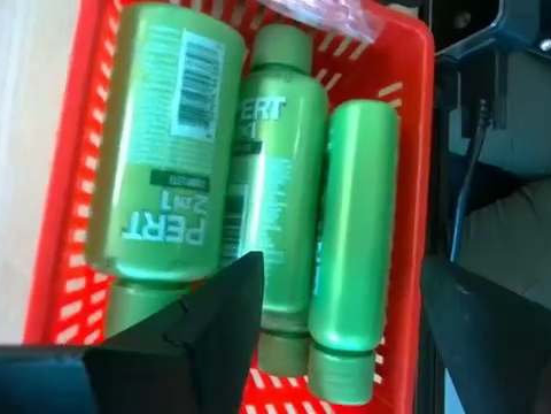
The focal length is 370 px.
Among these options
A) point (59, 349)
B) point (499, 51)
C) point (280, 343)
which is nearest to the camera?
point (59, 349)

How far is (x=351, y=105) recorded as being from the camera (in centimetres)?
12.2

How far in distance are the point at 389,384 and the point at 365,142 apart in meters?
0.087

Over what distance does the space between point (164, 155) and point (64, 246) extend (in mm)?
34

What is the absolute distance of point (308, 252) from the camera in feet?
0.406

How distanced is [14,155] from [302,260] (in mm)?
113

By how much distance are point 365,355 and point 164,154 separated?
0.088 m

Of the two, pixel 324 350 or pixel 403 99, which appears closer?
pixel 324 350

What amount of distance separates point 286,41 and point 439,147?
10.2 cm

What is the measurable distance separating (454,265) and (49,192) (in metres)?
0.103

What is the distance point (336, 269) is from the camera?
0.387 feet

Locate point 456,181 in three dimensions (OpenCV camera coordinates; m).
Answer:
(0.099, -0.014, 0.195)

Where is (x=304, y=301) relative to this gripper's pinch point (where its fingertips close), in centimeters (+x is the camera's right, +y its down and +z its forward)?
(-1.0, 1.1, 1.4)

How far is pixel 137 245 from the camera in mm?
106

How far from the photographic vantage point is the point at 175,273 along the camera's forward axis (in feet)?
0.357

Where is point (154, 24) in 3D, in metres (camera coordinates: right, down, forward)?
(-0.034, -0.051, 0.108)

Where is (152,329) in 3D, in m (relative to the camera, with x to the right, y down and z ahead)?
(-0.021, 0.021, 0.065)

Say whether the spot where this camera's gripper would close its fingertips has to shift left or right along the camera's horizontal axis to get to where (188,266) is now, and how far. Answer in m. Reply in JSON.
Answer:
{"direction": "left", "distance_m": 0.045}

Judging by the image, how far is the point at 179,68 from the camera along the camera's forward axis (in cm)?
10.8

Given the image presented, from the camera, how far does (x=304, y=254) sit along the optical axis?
4.83 inches

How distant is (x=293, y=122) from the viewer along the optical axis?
0.125 m

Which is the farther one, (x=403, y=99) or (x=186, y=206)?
(x=403, y=99)

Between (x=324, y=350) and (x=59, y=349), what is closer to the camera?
(x=59, y=349)

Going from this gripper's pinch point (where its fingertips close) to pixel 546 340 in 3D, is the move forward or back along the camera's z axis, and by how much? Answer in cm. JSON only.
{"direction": "back", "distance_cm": 5.2}

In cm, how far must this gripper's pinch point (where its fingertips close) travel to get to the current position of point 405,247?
3.6

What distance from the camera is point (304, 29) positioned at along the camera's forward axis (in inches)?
5.31

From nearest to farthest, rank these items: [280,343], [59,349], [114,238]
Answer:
[59,349], [114,238], [280,343]
